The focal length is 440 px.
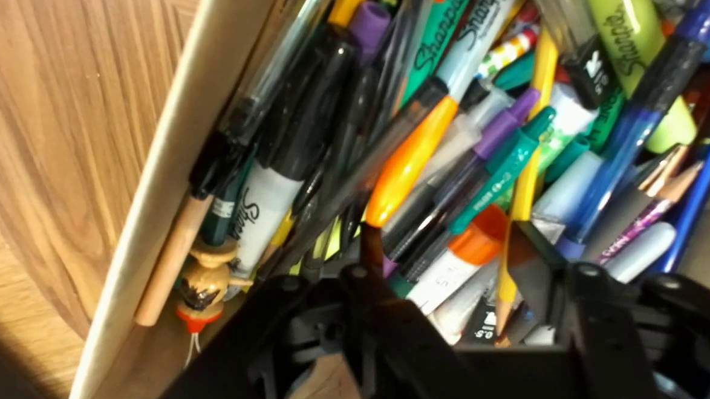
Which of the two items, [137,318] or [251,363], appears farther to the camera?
[137,318]

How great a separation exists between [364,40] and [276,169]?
0.160 feet

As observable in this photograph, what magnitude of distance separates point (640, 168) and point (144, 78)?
202mm

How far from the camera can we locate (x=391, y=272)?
196 millimetres

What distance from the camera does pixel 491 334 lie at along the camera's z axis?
0.20m

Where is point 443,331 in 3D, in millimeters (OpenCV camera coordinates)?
(42, 62, 208)

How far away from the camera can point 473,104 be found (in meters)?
0.16

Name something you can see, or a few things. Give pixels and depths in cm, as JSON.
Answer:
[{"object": "green pen", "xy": [502, 173], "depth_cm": 16.0}, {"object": "green marker", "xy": [439, 37], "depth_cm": 14.1}, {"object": "pale marker", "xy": [475, 40], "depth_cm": 14.4}, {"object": "yellow pencil", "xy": [523, 192], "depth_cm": 16.3}]

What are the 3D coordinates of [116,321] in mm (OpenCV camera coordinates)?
(-68, 35, 127)

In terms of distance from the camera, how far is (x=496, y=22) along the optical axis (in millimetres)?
144

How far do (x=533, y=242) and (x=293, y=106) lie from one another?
0.290 feet

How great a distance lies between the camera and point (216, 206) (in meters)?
0.16

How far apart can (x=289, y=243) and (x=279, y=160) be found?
0.150 ft

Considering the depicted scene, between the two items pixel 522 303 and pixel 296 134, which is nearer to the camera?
pixel 296 134

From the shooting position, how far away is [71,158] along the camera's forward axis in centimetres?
20.6

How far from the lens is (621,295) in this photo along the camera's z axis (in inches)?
4.54

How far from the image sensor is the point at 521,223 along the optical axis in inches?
6.20
